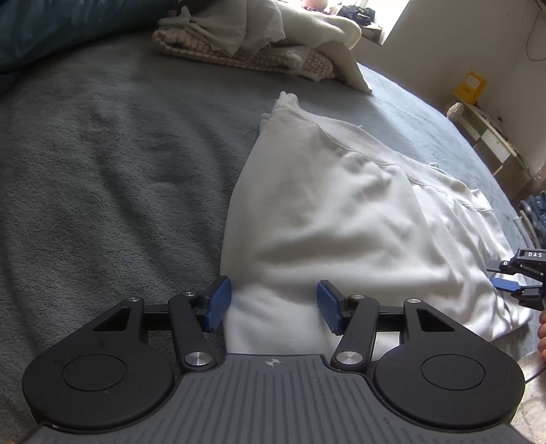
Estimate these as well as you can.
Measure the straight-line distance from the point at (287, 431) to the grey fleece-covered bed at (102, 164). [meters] Roughly 0.212 m in a straight line.
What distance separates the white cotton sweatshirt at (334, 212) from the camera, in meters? Estimated at 0.202 m.
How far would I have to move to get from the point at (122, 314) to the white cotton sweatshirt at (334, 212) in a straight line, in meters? My estimate is 0.167 m.
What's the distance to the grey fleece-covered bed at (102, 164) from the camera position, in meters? About 0.169 m from the camera.
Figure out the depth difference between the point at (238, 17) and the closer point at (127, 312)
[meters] Around 0.250 m deeper.
